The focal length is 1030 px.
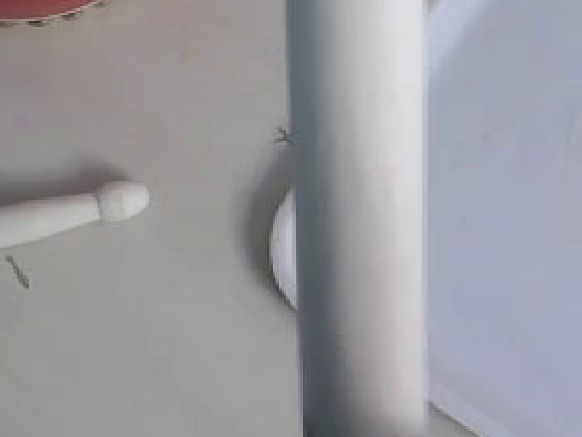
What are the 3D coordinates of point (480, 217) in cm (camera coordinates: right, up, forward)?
(7.0, 0.0, 37.7)

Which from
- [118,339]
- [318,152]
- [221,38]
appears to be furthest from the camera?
[221,38]

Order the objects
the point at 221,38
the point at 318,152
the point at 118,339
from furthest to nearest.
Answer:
the point at 221,38 > the point at 118,339 > the point at 318,152

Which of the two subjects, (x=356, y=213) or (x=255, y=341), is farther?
(x=255, y=341)

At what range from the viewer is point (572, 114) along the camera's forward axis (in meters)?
0.389

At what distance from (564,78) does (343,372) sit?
0.313 metres

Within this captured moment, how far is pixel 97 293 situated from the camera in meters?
0.366

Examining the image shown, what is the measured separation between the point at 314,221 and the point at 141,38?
30.1cm

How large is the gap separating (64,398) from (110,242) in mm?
56

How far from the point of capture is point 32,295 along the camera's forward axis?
0.364 m

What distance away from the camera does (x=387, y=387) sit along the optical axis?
104 millimetres

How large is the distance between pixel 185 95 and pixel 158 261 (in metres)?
0.063

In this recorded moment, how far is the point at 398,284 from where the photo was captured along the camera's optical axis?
0.102 metres

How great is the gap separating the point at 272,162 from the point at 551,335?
4.69 inches

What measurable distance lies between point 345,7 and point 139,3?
311mm

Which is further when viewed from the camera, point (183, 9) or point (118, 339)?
point (183, 9)

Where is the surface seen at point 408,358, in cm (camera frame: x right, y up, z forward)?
(1.2, -1.4, 10.5)

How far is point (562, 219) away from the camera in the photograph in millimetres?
379

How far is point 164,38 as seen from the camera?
0.390 meters

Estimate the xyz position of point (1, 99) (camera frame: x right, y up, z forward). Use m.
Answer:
(-0.104, 0.043, 0.381)

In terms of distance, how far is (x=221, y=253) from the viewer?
37.1 centimetres

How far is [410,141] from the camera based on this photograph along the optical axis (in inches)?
3.90
